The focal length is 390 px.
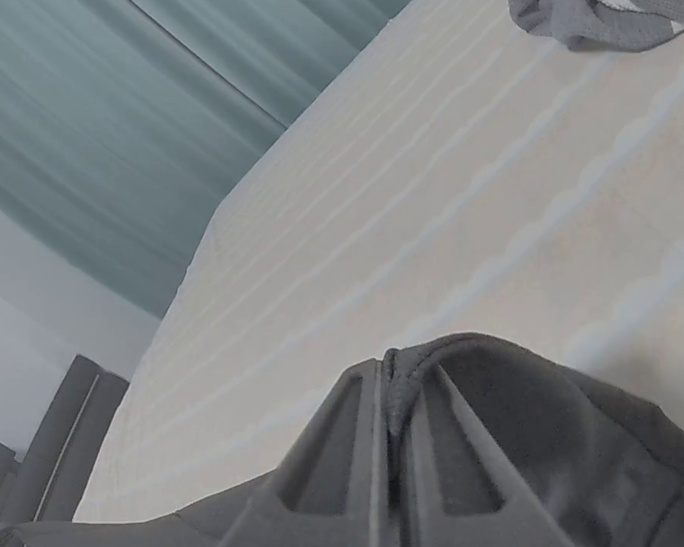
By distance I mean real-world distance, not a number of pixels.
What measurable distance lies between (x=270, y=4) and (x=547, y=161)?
1342 millimetres

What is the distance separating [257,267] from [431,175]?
0.350 m

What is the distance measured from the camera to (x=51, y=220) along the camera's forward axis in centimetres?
199.2

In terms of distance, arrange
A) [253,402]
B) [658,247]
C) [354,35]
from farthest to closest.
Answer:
[354,35] > [253,402] > [658,247]

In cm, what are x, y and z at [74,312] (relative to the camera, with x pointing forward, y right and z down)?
(215.6, -155.4, 30.4)

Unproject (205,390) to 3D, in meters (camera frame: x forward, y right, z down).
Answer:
(0.511, -0.173, 0.153)

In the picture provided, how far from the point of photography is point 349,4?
1.159m

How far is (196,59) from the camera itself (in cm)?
134.1

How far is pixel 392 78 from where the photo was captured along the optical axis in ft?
1.950

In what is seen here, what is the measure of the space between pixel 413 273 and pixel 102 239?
2282mm

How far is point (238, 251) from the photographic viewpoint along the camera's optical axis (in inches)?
30.40

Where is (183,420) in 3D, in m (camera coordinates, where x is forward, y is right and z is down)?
(0.513, -0.205, 0.198)

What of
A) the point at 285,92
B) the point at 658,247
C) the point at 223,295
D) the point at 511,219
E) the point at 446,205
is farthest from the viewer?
the point at 285,92

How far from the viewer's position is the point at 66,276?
2.179 meters

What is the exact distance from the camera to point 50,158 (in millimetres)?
1707

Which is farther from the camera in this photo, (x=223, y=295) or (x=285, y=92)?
(x=285, y=92)

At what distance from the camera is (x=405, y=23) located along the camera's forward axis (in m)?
0.761

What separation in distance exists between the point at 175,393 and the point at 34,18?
1697mm

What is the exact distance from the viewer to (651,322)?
0.453 feet

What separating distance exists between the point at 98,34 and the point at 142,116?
39.3 cm

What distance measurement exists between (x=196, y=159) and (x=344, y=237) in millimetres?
1495

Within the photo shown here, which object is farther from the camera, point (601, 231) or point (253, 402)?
point (253, 402)

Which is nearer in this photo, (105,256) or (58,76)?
(58,76)
